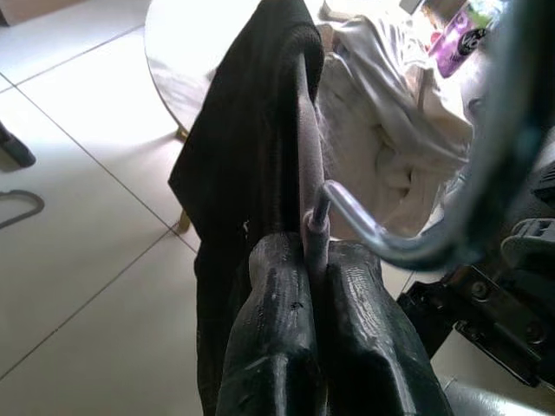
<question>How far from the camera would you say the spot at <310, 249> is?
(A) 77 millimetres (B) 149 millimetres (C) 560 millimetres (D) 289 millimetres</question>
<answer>A</answer>
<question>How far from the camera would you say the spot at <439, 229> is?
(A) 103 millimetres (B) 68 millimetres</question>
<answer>B</answer>
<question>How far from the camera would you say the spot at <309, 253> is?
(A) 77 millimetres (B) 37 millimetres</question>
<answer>A</answer>
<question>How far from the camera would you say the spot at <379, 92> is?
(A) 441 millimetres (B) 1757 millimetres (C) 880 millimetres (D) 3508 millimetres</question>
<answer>A</answer>
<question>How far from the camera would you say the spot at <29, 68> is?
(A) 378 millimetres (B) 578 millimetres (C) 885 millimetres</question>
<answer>C</answer>
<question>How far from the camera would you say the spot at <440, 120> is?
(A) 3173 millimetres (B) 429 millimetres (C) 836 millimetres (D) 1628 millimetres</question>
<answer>B</answer>
